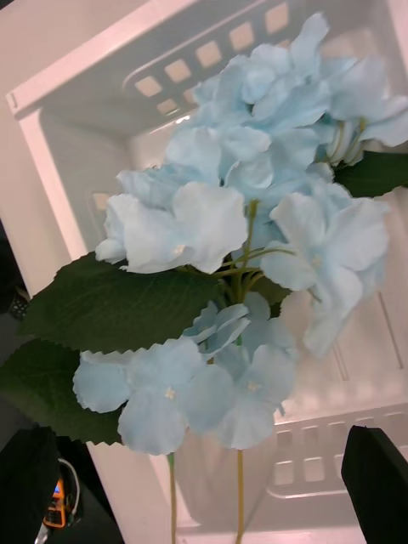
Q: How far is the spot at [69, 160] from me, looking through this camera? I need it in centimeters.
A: 24.9 cm
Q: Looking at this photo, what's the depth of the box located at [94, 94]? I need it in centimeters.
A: 24.1 cm
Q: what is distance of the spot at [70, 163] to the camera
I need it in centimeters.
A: 25.0 cm
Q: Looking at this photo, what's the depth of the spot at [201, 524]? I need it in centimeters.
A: 25.9 cm
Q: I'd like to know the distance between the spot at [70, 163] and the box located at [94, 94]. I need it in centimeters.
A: 5.3 cm
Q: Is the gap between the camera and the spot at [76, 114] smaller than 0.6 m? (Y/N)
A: Y
